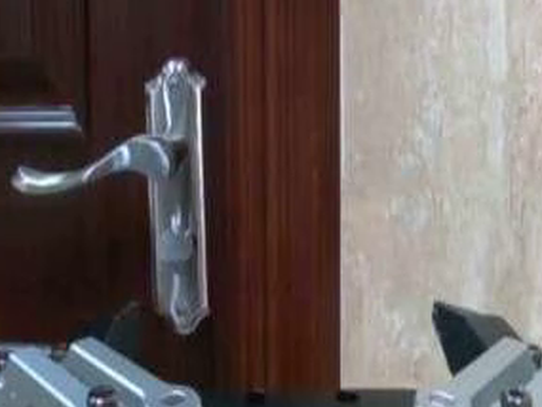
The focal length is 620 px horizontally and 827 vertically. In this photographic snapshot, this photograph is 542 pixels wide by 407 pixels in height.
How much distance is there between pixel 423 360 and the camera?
1.137 ft

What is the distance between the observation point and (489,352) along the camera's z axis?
0.511 feet

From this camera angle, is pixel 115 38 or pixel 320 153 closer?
pixel 320 153

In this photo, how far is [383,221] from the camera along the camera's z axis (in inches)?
13.32

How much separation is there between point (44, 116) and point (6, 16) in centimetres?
6.4

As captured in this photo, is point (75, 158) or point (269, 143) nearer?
point (269, 143)

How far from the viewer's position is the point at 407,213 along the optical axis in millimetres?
336

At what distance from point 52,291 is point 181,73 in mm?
163

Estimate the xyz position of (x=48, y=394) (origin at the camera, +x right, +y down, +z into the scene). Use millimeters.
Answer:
(-49, 31, 138)

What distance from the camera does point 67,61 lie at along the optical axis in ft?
1.471

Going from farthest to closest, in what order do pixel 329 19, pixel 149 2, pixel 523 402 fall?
pixel 149 2
pixel 329 19
pixel 523 402

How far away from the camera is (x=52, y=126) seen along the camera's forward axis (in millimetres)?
455

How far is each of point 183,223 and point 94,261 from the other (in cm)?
7.8

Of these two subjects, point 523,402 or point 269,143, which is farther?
point 269,143

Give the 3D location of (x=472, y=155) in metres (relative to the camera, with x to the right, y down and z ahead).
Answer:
(0.106, -0.020, 0.327)

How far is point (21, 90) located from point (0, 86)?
0.017m

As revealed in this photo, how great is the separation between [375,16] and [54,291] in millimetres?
293

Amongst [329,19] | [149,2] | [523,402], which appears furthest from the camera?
[149,2]

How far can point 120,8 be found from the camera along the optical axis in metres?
0.436

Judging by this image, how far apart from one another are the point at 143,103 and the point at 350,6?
180mm

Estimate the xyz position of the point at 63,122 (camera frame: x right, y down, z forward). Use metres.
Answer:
(-0.153, -0.045, 0.453)

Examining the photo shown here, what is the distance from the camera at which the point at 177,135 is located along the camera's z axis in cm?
43.3

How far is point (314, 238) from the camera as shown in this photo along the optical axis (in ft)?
1.042
